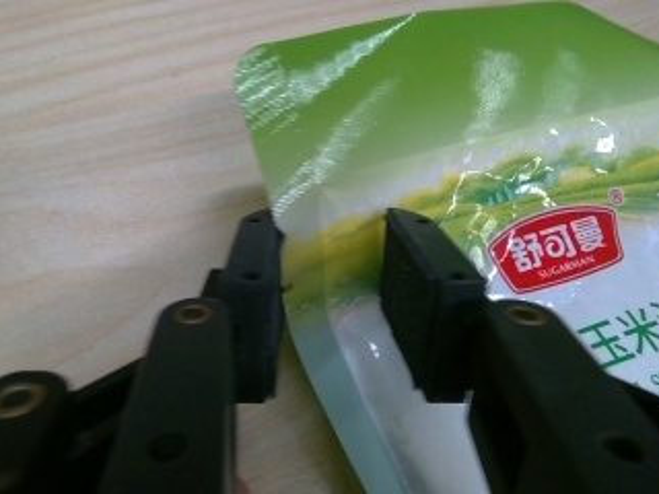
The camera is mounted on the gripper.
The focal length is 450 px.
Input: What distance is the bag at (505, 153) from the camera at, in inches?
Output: Around 4.3 inches
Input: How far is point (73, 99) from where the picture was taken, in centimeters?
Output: Around 11.5 centimeters
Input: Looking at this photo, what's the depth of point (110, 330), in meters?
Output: Around 0.102 meters
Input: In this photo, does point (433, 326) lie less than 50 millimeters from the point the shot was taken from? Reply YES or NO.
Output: NO
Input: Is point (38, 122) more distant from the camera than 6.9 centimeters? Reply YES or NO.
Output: YES
